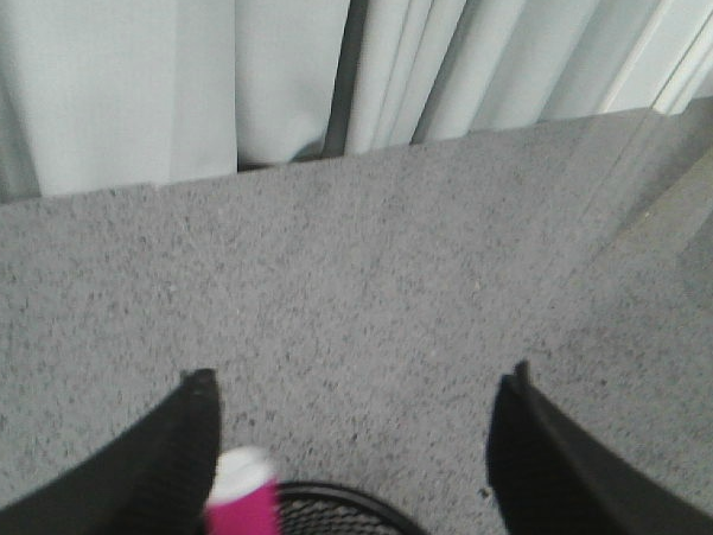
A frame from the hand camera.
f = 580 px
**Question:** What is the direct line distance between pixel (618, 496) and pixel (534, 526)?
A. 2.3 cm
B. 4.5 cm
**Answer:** A

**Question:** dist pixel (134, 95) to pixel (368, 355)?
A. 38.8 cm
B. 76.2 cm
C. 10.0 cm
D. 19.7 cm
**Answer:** D

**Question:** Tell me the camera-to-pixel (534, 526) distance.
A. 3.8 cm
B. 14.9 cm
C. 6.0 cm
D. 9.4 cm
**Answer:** D

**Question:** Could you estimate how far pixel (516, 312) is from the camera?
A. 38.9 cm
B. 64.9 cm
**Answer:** A

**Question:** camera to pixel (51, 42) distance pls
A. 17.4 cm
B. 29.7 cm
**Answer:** B

